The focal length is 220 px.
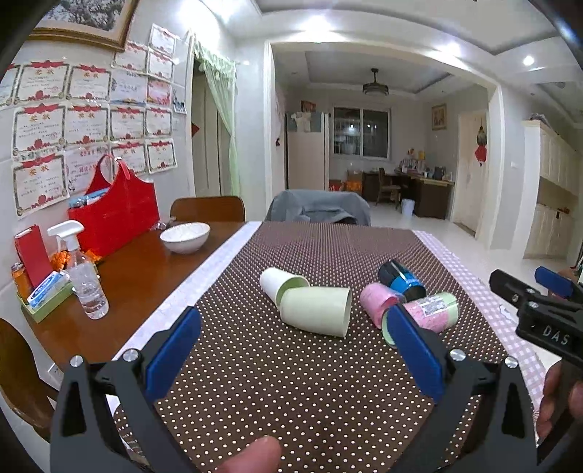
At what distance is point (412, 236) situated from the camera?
2.445 feet

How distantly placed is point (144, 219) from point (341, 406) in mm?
967

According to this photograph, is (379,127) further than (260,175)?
Yes

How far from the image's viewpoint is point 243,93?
2.036 meters

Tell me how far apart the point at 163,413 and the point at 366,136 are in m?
5.384

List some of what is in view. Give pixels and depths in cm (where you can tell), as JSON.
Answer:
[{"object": "small pink cup", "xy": [377, 300], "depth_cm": 33.7}, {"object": "spray bottle", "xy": [86, 278]}, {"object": "white bowl", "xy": [185, 237]}, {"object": "pale green cup", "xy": [315, 310], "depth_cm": 31.5}, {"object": "red bag", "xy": [115, 215], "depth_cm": 63.8}, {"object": "brown dotted tablecloth", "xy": [292, 382], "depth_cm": 25.9}]

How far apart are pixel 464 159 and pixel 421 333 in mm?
4324

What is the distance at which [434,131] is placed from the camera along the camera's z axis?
3.577 metres

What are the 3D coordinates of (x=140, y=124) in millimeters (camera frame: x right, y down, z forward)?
(-832, -653, 877)

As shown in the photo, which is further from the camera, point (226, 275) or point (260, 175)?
point (260, 175)

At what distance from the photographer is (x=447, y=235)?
273.8 cm

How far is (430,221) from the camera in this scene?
336.6cm

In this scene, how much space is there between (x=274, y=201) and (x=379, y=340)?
90.5 centimetres

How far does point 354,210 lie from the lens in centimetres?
106.1

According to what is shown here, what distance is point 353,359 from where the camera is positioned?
0.290 m

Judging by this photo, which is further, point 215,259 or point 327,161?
point 327,161

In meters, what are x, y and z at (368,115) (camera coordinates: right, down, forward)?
(1.699, -2.923, 4.279)

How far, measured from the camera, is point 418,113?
153.98 inches
